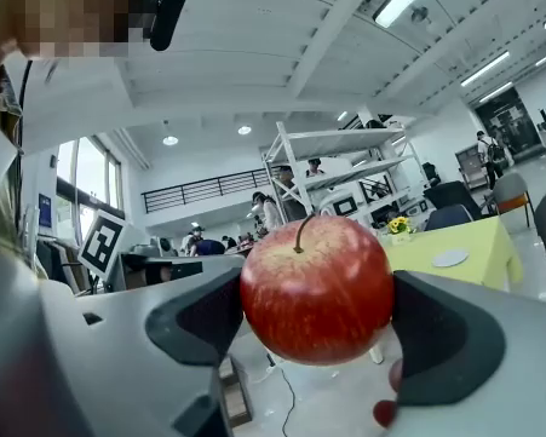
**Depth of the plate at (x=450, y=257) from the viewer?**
Approx. 0.54 m.

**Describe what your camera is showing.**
A red apple is held between the gripper's jaws in a large white room with metal shelving, a table with a yellow-green cloth, and some people in the background.

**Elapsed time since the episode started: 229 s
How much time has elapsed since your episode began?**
229 seconds

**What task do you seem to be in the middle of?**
I seem to be picking up or moving a red apple with my gripper.

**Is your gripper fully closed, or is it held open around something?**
Held open around an object

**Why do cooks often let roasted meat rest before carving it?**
Resting helps the meat hold on to more of its juices when it is cut.

